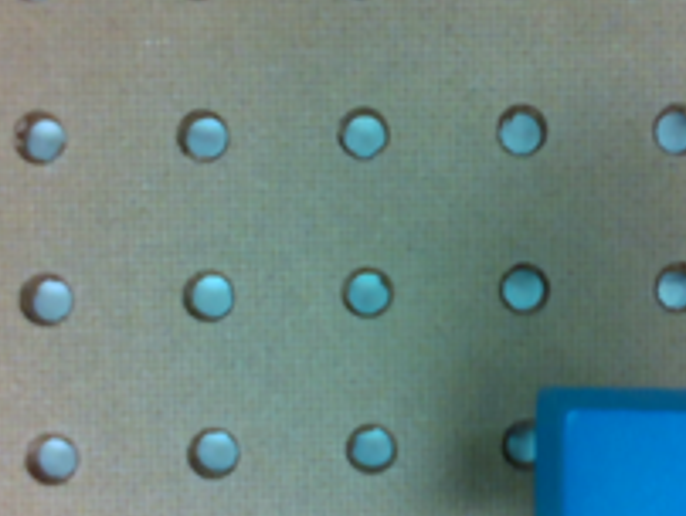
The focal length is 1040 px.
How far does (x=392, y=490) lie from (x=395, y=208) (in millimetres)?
45

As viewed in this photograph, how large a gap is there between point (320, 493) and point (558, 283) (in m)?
0.051

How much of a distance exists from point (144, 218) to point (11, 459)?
0.142ft

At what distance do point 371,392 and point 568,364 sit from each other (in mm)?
32

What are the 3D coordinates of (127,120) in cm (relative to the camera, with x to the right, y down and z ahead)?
(-3.4, -2.2, 16.8)

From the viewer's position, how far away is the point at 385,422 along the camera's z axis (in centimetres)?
16.7

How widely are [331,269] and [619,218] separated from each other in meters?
0.047

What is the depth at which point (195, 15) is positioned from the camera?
0.168 metres

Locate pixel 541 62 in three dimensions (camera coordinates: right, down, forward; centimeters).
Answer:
(3.2, -3.1, 16.7)

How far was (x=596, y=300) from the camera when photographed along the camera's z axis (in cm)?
16.6

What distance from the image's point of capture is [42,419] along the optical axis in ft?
0.550

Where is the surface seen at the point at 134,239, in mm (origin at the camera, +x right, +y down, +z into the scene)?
(-33, -3, 168)

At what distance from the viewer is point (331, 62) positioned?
167 millimetres

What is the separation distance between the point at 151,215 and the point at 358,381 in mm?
42

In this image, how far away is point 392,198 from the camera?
16.7cm

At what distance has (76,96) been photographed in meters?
0.168

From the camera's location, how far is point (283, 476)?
0.167 m

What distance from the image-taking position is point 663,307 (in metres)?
0.167
